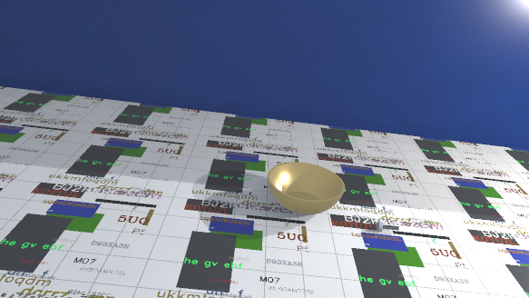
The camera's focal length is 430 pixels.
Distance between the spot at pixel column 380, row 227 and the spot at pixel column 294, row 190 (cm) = 14.7
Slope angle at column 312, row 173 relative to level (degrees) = 67
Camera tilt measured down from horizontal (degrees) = 25
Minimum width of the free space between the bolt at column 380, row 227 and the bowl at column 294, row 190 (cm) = 6.2
